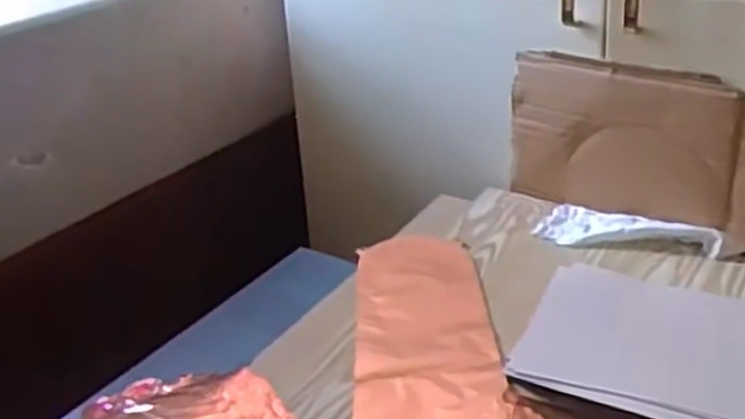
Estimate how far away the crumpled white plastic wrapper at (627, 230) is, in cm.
89.6
